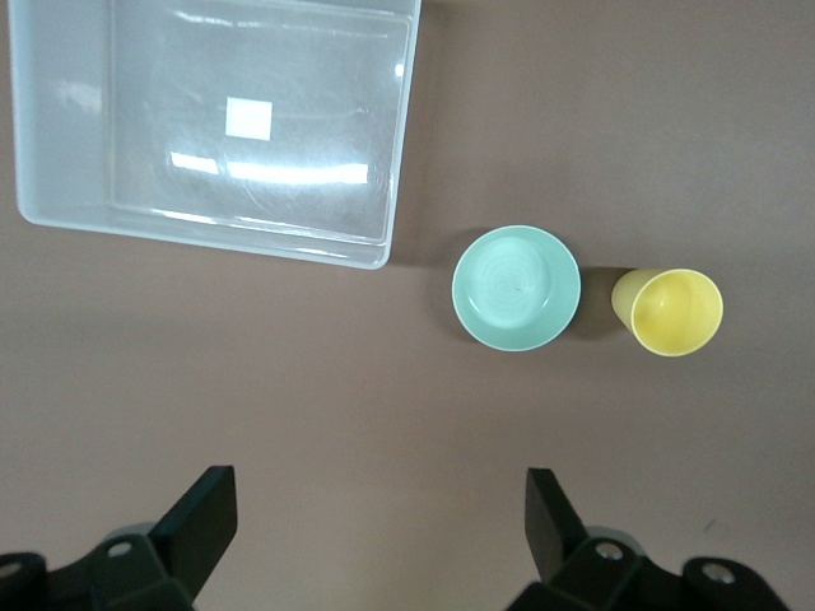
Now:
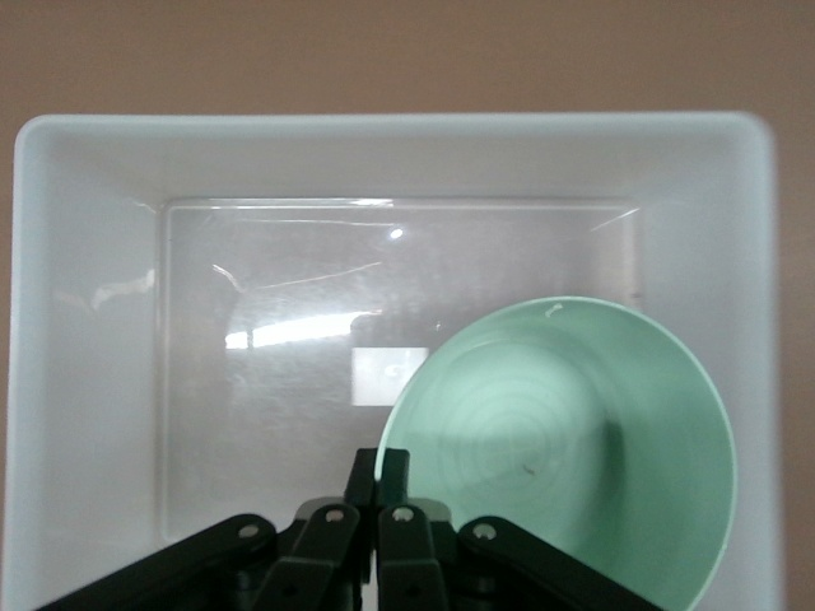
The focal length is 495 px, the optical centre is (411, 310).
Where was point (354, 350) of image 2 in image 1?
[227, 99]
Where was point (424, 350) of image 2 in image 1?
[271, 104]
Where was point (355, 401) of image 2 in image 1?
[227, 132]
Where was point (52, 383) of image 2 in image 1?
[35, 74]
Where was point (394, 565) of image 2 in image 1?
on the gripper
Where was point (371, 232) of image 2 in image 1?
[241, 19]
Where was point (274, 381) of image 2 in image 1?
[178, 113]
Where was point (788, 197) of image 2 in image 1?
[518, 26]
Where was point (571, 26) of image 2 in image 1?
out of view
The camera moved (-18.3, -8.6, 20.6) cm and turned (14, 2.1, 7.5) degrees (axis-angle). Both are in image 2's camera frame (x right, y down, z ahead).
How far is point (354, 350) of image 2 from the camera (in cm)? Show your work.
Same point in image 1: (227, 99)
Lens distortion: small
With the camera's turn undone = (227, 99) rotated by (-14, -2.1, -7.5) degrees = (201, 254)
Shift in x = 201 - 354 = -153 px
Pixels from centre = 201 - 411 = -210 px
Depth = (focal length * move right - pixels from centre * move ahead) / shift = (495 * (-18.3) - (-210) * 20.6) / (-153) = (-9058.5 - (-4326)) / (-153) = -4732.5 / (-153) = 30.9 cm
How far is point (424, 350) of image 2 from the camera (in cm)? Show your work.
Same point in image 1: (271, 104)
Lens distortion: small
With the camera's turn undone = (271, 104) rotated by (-14, -2.1, -7.5) degrees = (244, 253)
Shift in x = 244 - 424 = -180 px
Pixels from centre = 244 - 411 = -167 px
Depth = (focal length * move right - pixels from centre * move ahead) / shift = (495 * (-18.3) - (-167) * 20.6) / (-180) = (-9058.5 - (-3440.2)) / (-180) = -5618.3 / (-180) = 31.2 cm
